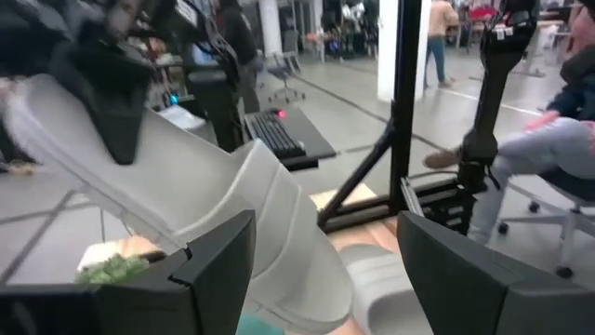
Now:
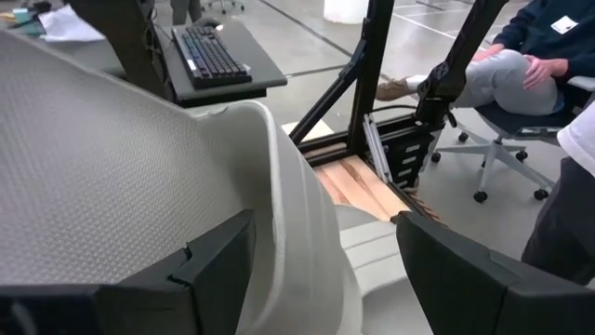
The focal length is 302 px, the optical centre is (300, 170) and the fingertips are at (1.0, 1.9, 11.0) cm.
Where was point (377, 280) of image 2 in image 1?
[385, 291]
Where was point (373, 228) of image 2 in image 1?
[390, 258]
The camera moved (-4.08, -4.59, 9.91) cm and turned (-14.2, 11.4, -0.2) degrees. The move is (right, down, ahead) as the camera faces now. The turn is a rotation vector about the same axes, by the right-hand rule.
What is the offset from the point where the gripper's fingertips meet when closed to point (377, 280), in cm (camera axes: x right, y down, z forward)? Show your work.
Same point in image 1: (385, 291)
Lens distortion: small
Corrected for the turn = (385, 291) rotated by (14.2, -11.4, 0.2) degrees = (319, 208)
Shift in y = 208 - 280 = -72 px
Pixels from centre = 208 - 170 = 38 px
Depth = (focal length * move down - pixels from centre * move ahead) / shift = (302 * (-4.59) - 38 * 9.91) / (-72) = (-1386.18 - 376.58) / (-72) = -1762.76 / (-72) = 24.5 cm
Right of the camera = (x - centre x) * depth / focal length = (377 - 300) * 24.5 / 302 = 6.2 cm
Down from the camera = (y - centre y) * depth / focal length = (280 - 170) * 24.5 / 302 = 8.9 cm
Offset = (right, down, depth) - fingertips = (6.2, 8.9, 24.5) - (1.0, 1.9, 11.0) = (5.2, 7.0, 13.5) cm
Between the fingers? no
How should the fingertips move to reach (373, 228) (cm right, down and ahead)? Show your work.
Same point in image 1: (390, 258)
Lens distortion: small
Corrected for the turn = (390, 258) rotated by (14.2, -11.4, 0.2) degrees = (325, 179)
Shift in y = 179 - 228 = -49 px
Pixels from centre = 179 - 170 = 9 px
Depth = (focal length * move down - pixels from centre * move ahead) / shift = (302 * (-4.59) - 9 * 9.91) / (-49) = (-1386.18 - 89.19) / (-49) = -1475.37 / (-49) = 30.1 cm
Right of the camera = (x - centre x) * depth / focal length = (373 - 300) * 30.1 / 302 = 7.3 cm
Down from the camera = (y - centre y) * depth / focal length = (228 - 170) * 30.1 / 302 = 5.8 cm
Offset = (right, down, depth) - fingertips = (7.3, 5.8, 30.1) - (1.0, 1.9, 11.0) = (6.3, 3.9, 19.1) cm
Between the fingers? no
